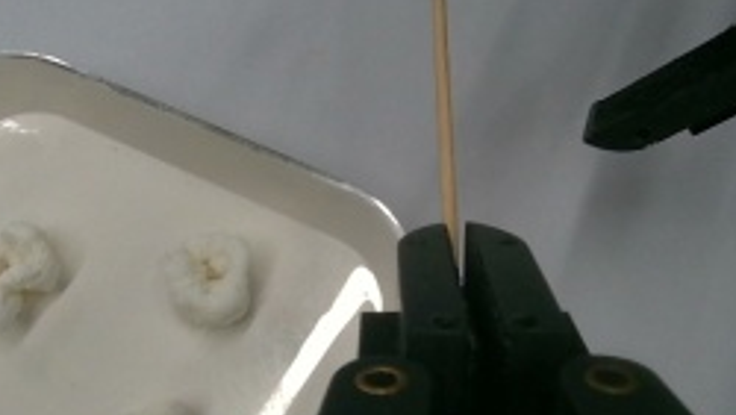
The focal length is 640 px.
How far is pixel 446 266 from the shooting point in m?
0.092

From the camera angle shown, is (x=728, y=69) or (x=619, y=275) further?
(x=619, y=275)

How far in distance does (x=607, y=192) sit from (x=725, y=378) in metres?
0.056

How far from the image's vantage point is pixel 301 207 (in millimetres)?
169

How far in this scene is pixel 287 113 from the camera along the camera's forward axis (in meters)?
0.192

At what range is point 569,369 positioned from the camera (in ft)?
0.228

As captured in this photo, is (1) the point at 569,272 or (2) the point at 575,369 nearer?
(2) the point at 575,369

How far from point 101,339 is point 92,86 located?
0.068 m

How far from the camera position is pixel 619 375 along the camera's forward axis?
0.068 metres

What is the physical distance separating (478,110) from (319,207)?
0.058 m

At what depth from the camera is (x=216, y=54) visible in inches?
8.00

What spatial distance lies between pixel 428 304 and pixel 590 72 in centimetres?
13.7

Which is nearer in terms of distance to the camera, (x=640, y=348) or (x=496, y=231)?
(x=496, y=231)

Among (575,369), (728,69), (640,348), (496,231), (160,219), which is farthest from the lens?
(160,219)

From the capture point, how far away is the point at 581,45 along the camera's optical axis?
197 mm

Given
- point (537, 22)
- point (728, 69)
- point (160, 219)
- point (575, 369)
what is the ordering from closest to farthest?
1. point (575, 369)
2. point (728, 69)
3. point (160, 219)
4. point (537, 22)

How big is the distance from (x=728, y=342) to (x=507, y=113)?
8.5cm

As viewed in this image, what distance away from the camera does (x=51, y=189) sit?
0.181 m

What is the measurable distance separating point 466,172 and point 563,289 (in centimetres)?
4.2

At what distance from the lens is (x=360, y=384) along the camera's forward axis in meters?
0.069

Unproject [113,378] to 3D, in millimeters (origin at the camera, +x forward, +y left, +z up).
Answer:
(155, 62, -42)

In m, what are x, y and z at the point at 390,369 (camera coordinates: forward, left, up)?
(0.071, -0.003, -0.018)

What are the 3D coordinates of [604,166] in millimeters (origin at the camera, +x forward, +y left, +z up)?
(178, -67, 11)
